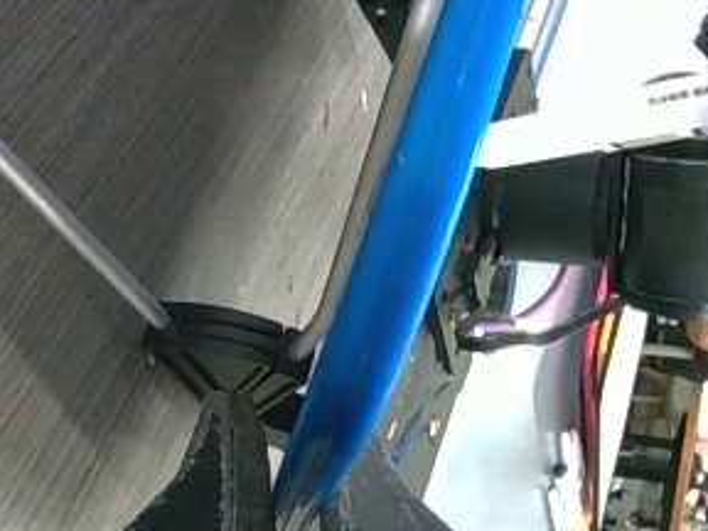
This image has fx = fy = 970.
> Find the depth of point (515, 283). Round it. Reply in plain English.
Point (515, 283) sits about 0.60 meters away.
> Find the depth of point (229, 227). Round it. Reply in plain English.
Point (229, 227) sits about 0.29 meters away.
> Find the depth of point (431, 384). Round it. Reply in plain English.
Point (431, 384) sits about 0.47 meters away.
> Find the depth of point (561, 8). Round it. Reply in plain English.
Point (561, 8) sits about 0.69 meters away.
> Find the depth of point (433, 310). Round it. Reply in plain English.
Point (433, 310) sits about 0.45 meters away.
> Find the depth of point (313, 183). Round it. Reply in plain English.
Point (313, 183) sits about 0.34 meters away.
